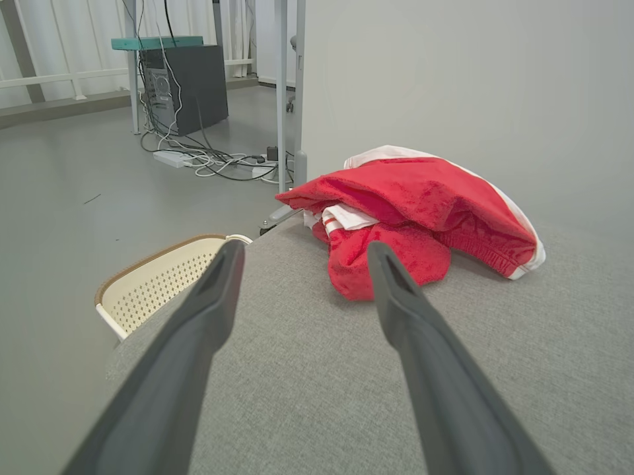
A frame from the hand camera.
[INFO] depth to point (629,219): 59.3 centimetres
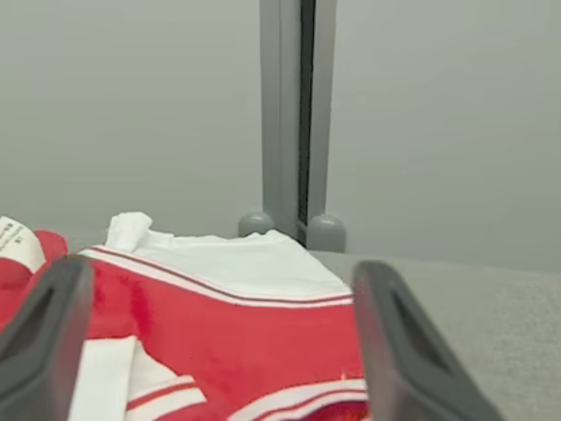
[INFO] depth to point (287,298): 31.0 centimetres
